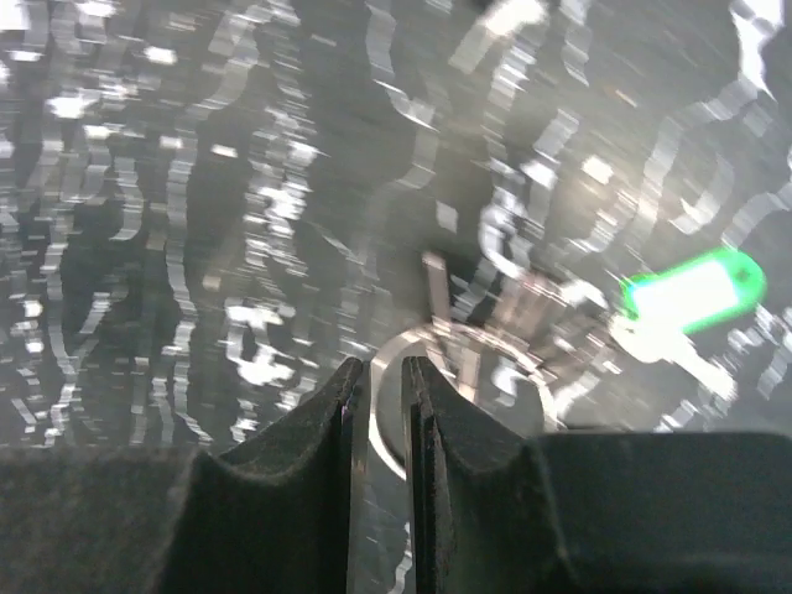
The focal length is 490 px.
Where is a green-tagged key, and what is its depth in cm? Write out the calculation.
Position in the image: (719, 285)
Endpoints: (684, 262), (706, 327)
Apparent size = √((706 − 684)² + (327 − 262)²) = 69 px
True size ≈ 2.7 cm
Depth = focal length × true size / apparent size = 490 × 2.7 / 69 = 19.2 cm
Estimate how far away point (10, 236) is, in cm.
25.0
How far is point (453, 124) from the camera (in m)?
0.189
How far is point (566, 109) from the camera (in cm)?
17.9
